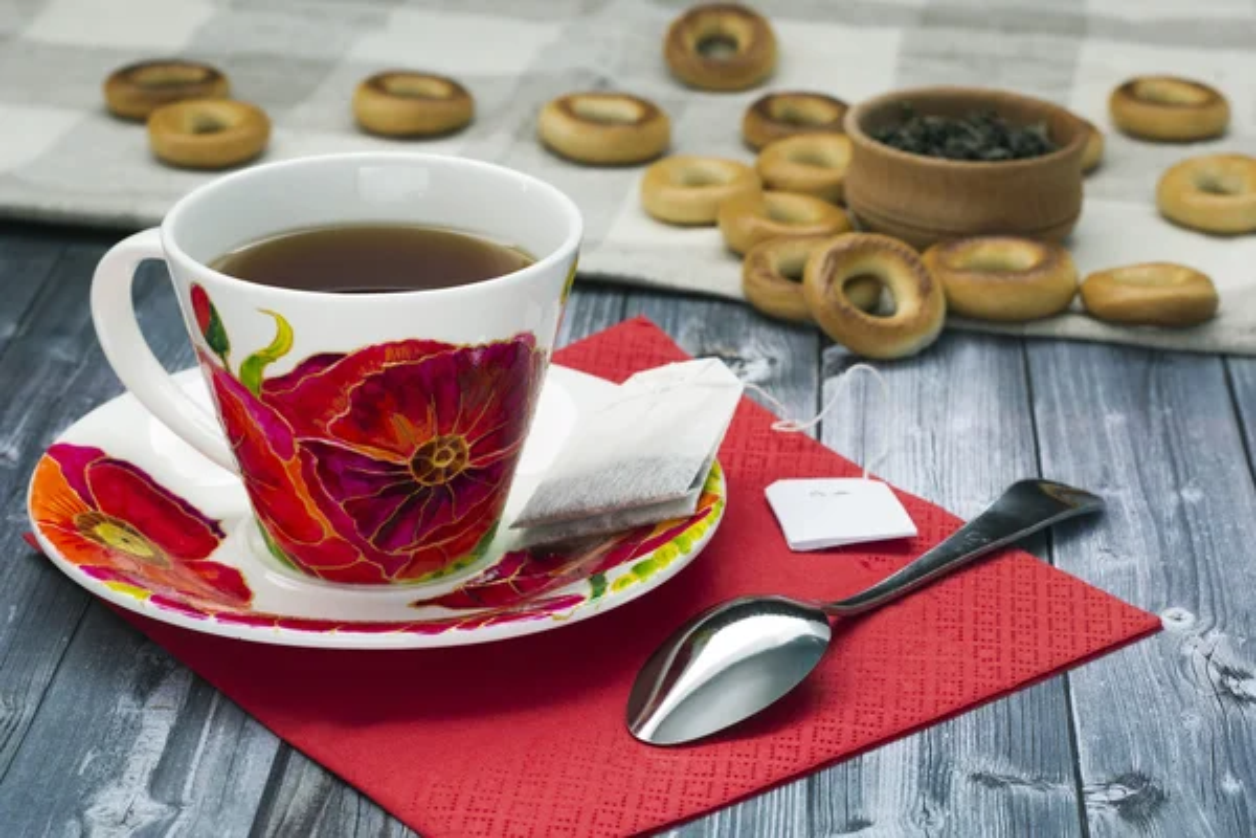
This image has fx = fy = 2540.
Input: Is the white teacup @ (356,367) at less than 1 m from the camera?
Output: yes
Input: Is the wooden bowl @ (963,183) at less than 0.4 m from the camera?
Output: no
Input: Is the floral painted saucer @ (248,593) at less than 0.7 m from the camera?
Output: yes
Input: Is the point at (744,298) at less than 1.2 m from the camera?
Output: yes
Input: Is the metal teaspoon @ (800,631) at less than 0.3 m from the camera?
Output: no
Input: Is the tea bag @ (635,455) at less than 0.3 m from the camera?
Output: no
